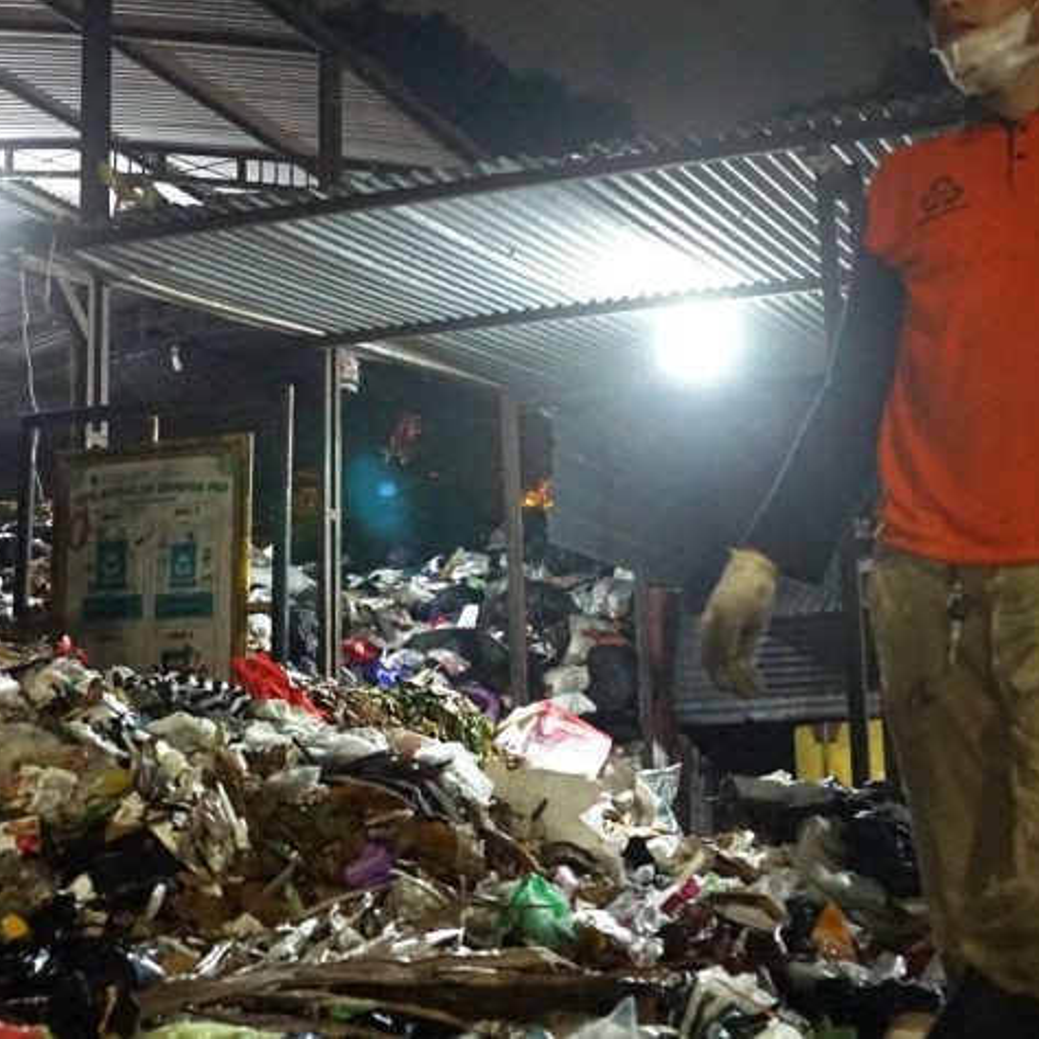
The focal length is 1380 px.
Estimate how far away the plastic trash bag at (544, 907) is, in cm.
434.4
